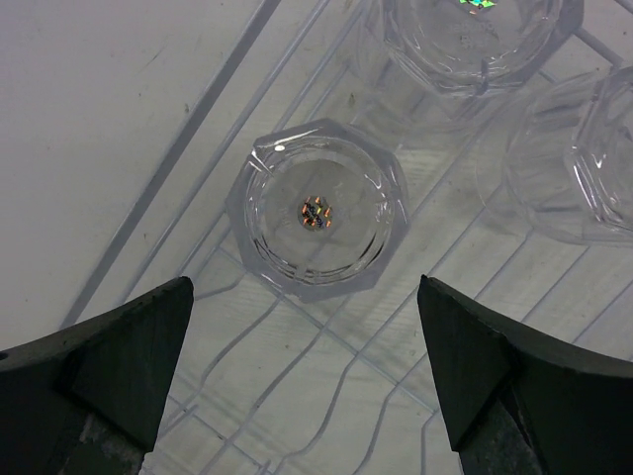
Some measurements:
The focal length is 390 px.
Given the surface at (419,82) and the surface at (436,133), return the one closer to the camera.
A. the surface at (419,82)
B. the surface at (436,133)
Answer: A. the surface at (419,82)
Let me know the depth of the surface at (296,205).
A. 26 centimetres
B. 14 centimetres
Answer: B. 14 centimetres
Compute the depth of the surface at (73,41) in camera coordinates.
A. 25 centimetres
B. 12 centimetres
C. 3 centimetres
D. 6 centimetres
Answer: A. 25 centimetres
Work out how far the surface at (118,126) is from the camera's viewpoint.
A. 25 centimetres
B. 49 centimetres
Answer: A. 25 centimetres
